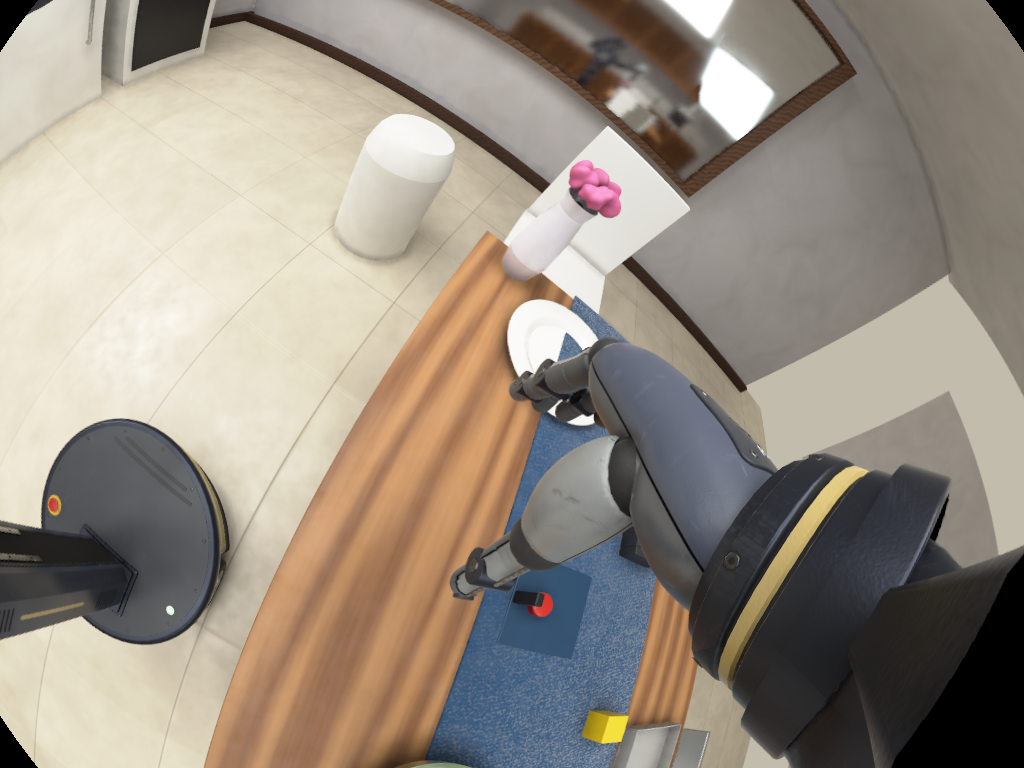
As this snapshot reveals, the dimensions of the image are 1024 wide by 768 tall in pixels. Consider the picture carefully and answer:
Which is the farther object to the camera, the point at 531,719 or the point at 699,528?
the point at 531,719

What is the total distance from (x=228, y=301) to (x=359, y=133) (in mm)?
1400

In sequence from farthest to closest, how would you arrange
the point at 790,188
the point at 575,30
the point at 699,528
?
the point at 790,188 → the point at 575,30 → the point at 699,528

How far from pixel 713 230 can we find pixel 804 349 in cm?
165.7

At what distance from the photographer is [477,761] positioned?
297 millimetres

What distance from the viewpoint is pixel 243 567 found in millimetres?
755

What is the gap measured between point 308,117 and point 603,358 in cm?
243.2

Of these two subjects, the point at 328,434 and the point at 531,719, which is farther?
the point at 328,434

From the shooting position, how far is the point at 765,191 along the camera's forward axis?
2.021 m

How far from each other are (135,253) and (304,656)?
4.970 ft

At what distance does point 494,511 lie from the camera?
489mm

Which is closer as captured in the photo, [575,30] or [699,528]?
[699,528]

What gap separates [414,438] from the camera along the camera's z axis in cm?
46.6

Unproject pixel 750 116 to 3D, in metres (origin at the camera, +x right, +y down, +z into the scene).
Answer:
(1.566, -1.757, 1.598)

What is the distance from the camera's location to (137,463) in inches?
20.07

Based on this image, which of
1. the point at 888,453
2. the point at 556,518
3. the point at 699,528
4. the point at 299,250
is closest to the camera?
the point at 699,528

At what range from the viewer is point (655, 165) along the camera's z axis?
7.271ft

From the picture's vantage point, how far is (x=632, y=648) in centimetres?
50.8

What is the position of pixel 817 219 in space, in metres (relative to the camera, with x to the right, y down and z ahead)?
(2.391, -1.288, 1.970)

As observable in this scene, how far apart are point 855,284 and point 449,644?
12.454 feet

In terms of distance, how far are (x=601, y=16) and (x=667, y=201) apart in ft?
5.365

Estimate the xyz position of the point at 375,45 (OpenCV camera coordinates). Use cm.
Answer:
(-107.8, -267.3, 188.2)

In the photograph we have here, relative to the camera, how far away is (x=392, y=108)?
2002 millimetres
